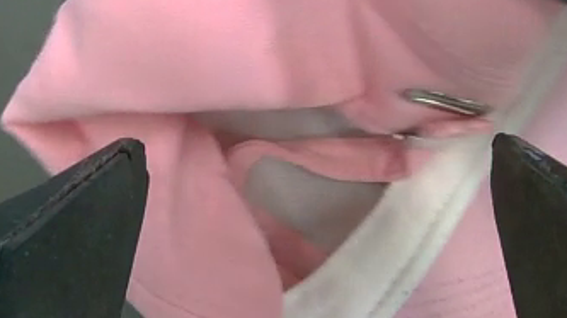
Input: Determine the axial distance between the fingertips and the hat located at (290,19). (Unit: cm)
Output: 2.8 centimetres forward.
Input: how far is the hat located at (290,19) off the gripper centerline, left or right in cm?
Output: Should be 0.6 centimetres left.
